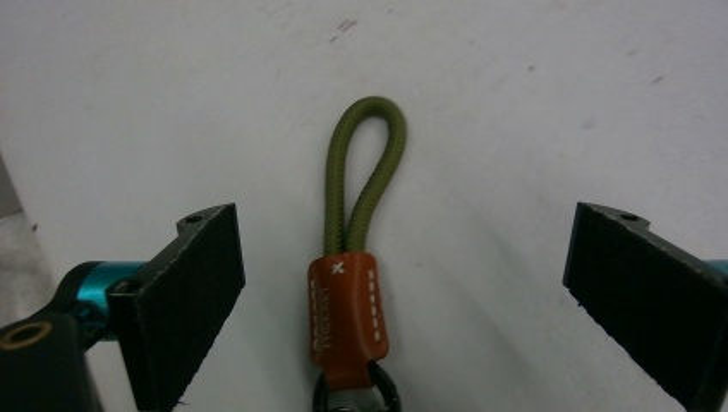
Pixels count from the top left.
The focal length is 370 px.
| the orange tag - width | 23mm |
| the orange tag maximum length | 40mm |
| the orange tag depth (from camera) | 110mm |
